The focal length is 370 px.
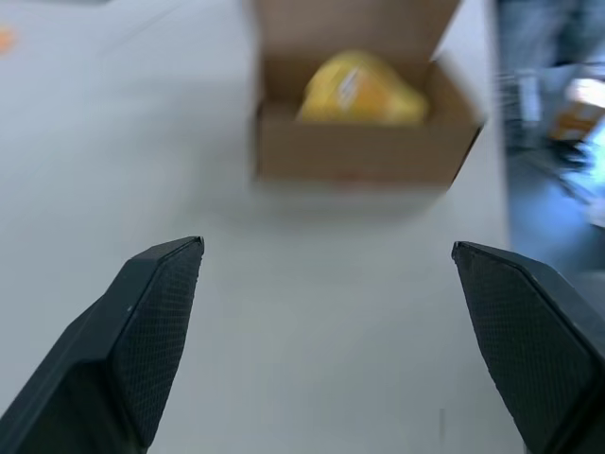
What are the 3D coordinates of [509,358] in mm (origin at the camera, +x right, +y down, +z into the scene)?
(42, 27, 75)

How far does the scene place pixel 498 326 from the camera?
80 millimetres

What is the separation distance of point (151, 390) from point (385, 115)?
246 millimetres

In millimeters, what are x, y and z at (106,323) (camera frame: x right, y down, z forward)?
(-32, 16, 61)

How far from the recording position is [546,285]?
0.070 metres

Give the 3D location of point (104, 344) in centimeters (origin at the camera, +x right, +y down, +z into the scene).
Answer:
(-3.1, 1.8, 5.8)

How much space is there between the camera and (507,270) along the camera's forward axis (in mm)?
78

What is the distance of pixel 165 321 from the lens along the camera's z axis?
74 millimetres

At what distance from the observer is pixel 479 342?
90 millimetres

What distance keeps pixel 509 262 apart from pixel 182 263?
0.072 m

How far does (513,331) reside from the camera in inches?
2.90

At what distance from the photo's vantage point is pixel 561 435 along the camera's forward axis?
0.204 feet

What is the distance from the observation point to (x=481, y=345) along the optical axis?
3.46 inches

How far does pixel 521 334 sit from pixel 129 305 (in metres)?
0.073

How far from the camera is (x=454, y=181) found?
11.01 inches

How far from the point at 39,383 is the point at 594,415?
8.5cm

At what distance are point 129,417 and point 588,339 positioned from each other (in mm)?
76
